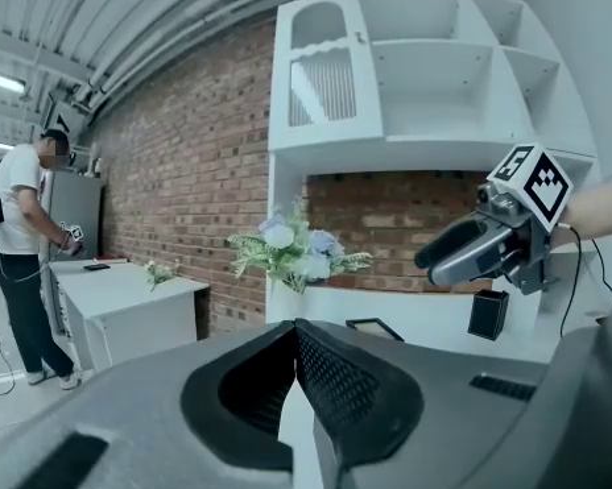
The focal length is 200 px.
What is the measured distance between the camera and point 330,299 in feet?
2.294

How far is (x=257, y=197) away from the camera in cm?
84.7

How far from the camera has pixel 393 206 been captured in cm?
68.9

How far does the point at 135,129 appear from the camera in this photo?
3.845ft

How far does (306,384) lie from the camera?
98 millimetres

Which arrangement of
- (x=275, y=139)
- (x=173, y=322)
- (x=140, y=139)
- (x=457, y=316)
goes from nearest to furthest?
(x=275, y=139) → (x=457, y=316) → (x=173, y=322) → (x=140, y=139)

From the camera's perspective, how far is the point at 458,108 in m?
0.527

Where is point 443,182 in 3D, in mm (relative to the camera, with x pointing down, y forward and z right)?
(-210, 629, 500)

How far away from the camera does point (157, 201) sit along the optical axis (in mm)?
1072

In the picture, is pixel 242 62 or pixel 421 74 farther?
pixel 242 62

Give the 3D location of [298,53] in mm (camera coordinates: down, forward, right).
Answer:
(-557, 432, -8)

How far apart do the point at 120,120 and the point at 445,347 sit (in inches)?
113.82

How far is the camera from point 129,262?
1.188m

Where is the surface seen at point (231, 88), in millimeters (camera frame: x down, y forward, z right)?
(-860, 860, -401)

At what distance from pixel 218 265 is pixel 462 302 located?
3.322ft

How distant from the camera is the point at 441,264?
7.75 inches

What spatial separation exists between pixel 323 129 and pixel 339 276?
523mm

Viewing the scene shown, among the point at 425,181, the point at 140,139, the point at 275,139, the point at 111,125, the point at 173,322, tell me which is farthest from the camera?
the point at 111,125

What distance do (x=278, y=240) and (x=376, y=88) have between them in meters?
0.433

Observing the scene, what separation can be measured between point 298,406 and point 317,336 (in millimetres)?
381

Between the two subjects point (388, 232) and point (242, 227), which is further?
point (242, 227)

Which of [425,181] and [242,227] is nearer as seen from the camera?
[425,181]

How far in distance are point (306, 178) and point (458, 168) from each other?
1.806ft
